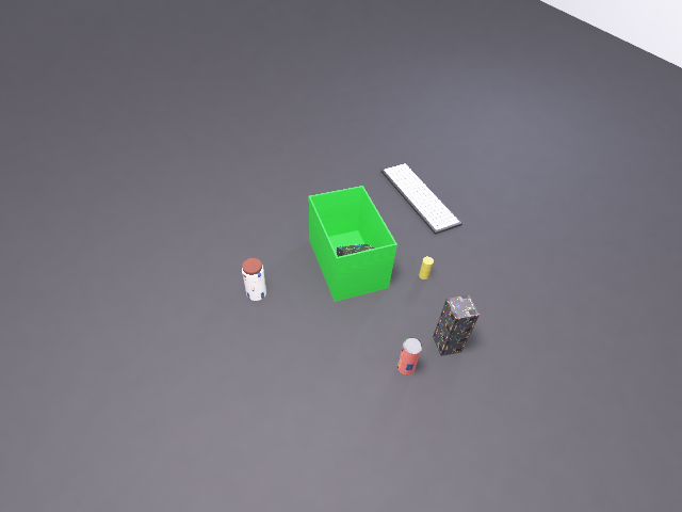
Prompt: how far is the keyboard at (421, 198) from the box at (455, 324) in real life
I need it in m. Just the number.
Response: 0.74

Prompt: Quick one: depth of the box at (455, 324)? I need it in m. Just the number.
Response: 1.26

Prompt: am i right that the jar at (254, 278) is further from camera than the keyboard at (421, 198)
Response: No.

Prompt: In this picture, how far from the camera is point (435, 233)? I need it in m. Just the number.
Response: 1.74

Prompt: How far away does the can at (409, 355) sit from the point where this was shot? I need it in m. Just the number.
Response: 1.25

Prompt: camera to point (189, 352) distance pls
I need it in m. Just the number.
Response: 1.36

